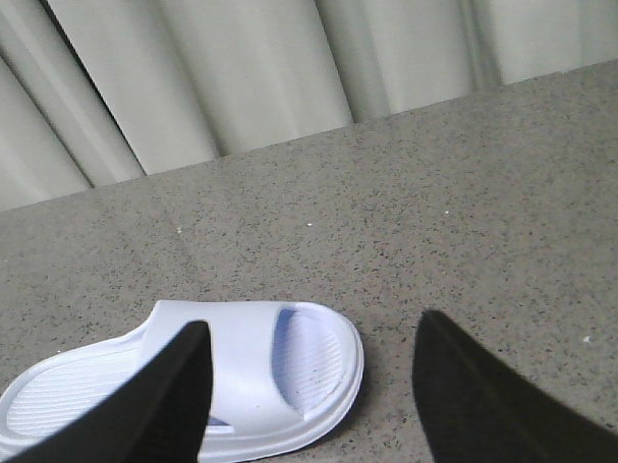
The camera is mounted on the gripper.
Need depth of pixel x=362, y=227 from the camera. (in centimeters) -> 41.3 cm.
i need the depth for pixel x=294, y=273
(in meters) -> 0.393 m.
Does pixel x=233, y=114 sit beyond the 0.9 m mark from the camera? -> No.
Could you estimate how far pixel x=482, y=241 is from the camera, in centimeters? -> 36.0 cm.
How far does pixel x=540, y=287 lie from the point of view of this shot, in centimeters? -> 31.4 cm.
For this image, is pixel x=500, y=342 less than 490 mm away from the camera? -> Yes.
